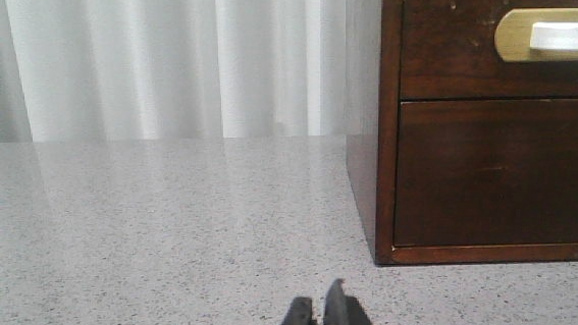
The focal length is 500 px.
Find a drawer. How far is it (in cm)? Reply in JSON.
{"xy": [524, 170], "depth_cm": 32.9}
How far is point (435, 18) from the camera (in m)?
0.294
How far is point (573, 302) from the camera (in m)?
0.307
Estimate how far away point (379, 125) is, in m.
0.318
